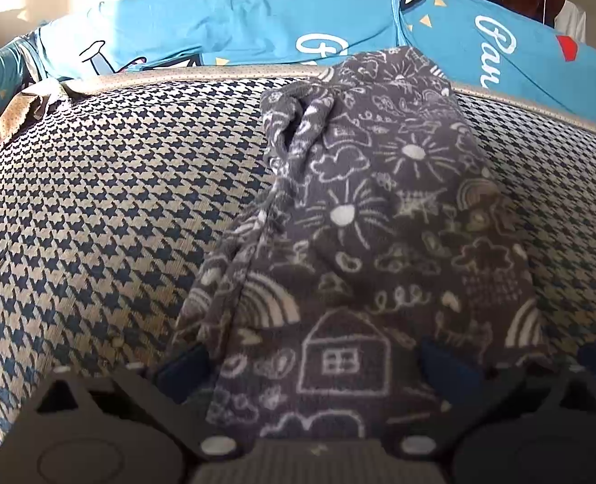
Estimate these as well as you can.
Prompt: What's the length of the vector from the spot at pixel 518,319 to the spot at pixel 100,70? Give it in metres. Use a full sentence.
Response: Measured point to point, the spot at pixel 518,319 and the spot at pixel 100,70 are 0.67 metres apart.

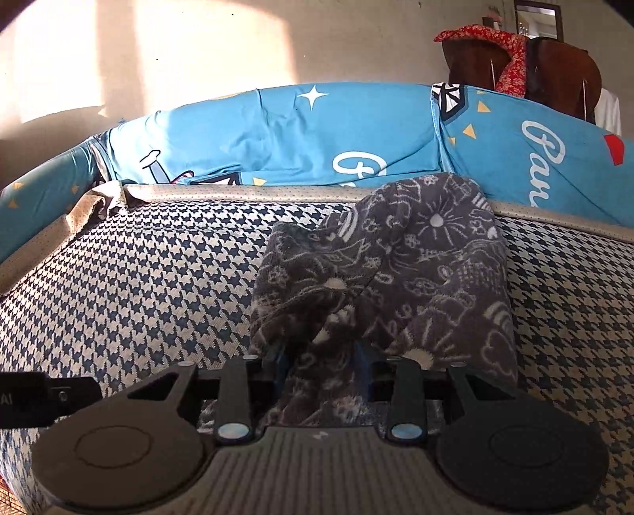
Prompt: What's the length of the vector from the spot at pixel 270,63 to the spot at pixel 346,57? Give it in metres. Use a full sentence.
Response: Measured point to point, the spot at pixel 270,63 and the spot at pixel 346,57 are 0.33 metres apart.

